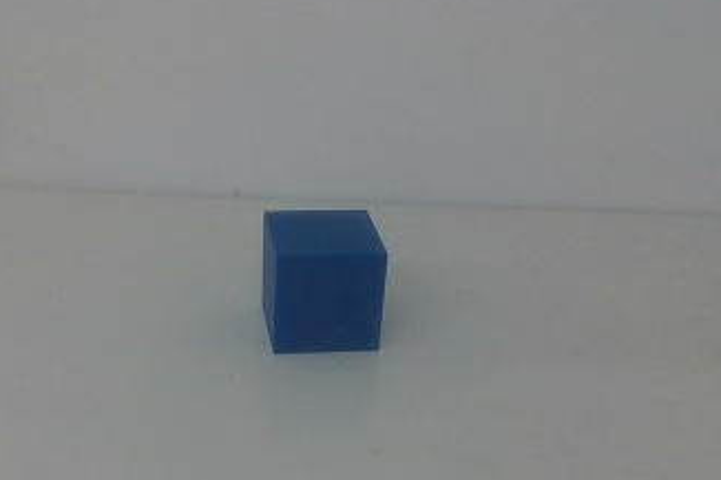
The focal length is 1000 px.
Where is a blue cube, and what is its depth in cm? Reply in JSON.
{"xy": [324, 248], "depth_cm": 44.7}
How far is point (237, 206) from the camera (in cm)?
62.5
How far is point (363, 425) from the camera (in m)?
0.428
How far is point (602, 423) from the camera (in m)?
0.432
